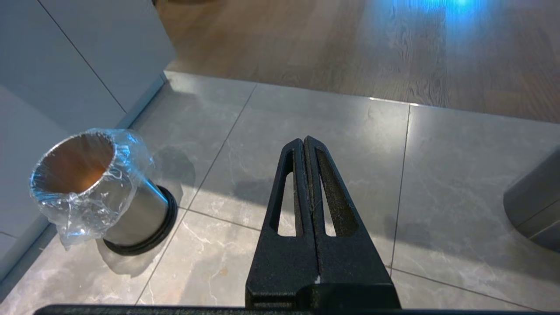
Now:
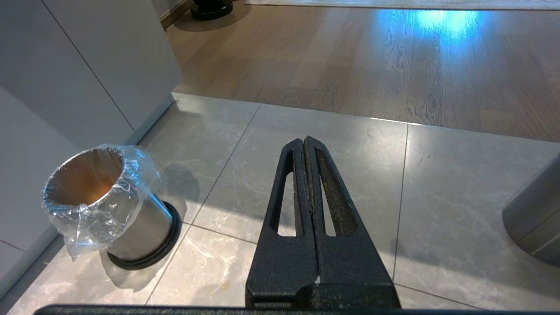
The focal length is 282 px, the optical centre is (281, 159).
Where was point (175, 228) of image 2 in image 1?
[171, 213]
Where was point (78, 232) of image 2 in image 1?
[69, 222]
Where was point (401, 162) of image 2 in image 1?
[402, 145]
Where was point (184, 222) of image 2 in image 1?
[181, 207]
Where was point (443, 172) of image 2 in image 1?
[445, 155]
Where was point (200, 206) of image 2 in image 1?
[196, 191]
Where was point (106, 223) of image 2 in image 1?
[99, 212]
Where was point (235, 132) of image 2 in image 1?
[231, 113]
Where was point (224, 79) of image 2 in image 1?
[219, 56]
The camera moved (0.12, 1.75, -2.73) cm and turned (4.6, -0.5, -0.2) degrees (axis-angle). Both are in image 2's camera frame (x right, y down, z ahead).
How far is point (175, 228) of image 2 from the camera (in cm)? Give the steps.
Same point in image 1: (171, 213)
Lens distortion: small
Corrected for the turn = (171, 213) rotated by (-4.6, 0.5, 0.2) degrees = (172, 236)
Shift in y = 236 - 228 = 8 px, too small to triangulate
Depth ~ 85.0 cm
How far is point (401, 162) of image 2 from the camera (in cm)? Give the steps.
Same point in image 1: (402, 145)
Lens distortion: small
Corrected for the turn = (402, 145) rotated by (-4.6, 0.5, 0.2) degrees = (405, 168)
Shift in y = 168 - 162 = 6 px, too small to triangulate
Depth ~ 93.3 cm
